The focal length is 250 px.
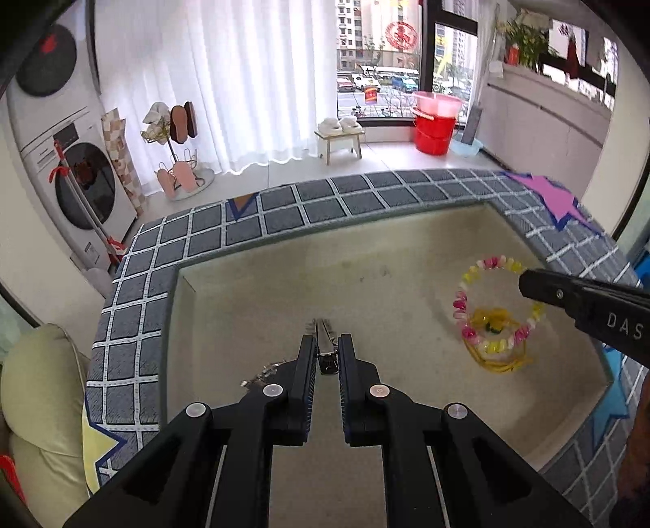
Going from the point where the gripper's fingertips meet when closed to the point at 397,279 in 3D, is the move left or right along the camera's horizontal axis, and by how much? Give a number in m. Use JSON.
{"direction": "right", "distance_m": 0.054}

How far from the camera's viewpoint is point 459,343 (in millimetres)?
149

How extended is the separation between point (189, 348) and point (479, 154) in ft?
7.347

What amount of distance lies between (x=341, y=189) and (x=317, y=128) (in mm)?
1410

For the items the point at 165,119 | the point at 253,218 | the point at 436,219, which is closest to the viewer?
the point at 436,219

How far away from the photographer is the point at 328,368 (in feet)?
0.402

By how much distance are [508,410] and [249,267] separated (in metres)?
0.213

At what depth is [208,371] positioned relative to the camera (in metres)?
0.146

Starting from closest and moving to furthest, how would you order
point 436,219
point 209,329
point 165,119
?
point 209,329 < point 436,219 < point 165,119

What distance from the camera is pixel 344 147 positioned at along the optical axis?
1.534 metres

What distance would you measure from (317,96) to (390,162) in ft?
2.118

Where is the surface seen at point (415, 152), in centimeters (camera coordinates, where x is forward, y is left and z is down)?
(159.0, -64.4, -91.6)

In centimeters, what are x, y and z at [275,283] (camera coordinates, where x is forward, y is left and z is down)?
(19.1, 4.0, 0.4)

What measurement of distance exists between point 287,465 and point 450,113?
1.905 metres

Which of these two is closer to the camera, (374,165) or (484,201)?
(484,201)

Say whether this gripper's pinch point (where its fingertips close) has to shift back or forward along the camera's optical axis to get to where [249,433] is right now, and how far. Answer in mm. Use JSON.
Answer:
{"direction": "back", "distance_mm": 76}

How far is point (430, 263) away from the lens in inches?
7.71

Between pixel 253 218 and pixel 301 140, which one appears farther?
pixel 301 140

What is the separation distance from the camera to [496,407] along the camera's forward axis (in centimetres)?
11.7

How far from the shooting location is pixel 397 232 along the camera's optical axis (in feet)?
0.654

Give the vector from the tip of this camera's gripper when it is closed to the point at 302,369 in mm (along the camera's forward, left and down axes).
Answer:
(-41, 9, 0)

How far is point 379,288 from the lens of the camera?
18.3 cm

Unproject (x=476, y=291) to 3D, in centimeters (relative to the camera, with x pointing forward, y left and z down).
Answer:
(17.6, -12.0, 1.1)

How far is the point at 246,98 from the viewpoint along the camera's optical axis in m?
1.186

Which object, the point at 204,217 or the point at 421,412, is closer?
the point at 421,412

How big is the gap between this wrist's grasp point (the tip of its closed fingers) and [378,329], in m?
0.046

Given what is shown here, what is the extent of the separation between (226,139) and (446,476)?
1.771 metres
